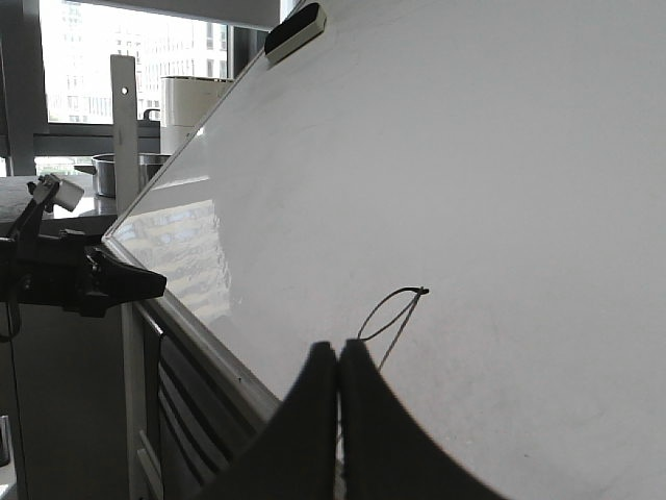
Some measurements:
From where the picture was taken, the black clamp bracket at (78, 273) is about 447 mm away.
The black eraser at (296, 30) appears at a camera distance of 835 mm.
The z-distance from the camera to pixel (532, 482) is 260 mm.
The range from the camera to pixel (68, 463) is 1107 mm.
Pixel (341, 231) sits 476 mm from the camera.
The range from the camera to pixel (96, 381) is 1092 mm.
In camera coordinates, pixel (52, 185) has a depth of 433 mm.
